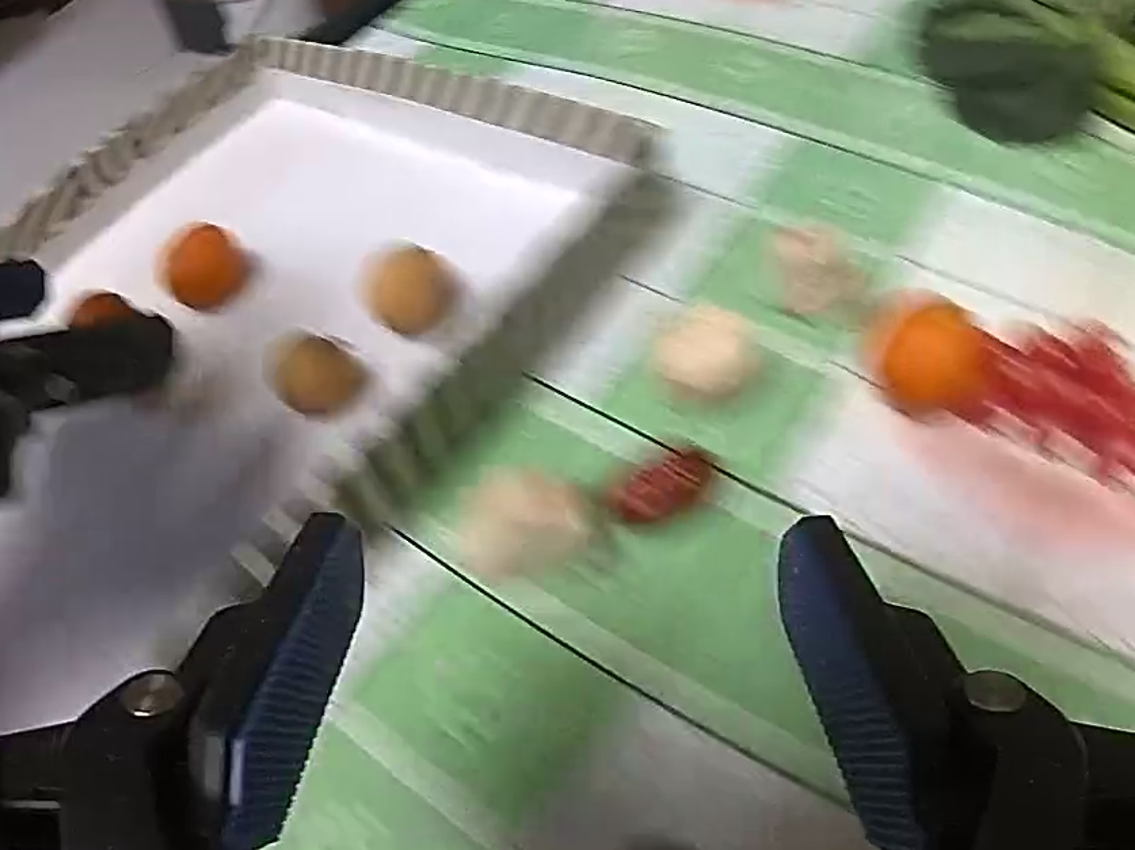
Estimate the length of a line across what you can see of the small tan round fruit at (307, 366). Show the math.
True span: about 2.7 cm
Opposite edges: (280, 340), (347, 406)
Apparent span = sqrt((347 - 280)^2 + (406 - 340)^2) = 94 px
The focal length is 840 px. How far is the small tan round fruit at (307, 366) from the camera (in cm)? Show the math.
Depth = focal length * true span / apparent span = 840 * 2.7 / 94 = 24.1 cm
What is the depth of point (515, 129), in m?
0.292
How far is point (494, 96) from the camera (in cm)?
29.0
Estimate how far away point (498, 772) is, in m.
0.164
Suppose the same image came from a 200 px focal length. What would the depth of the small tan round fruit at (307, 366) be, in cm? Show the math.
Depth = focal length * true span / apparent span = 200 * 2.7 / 94 = 5.7 cm
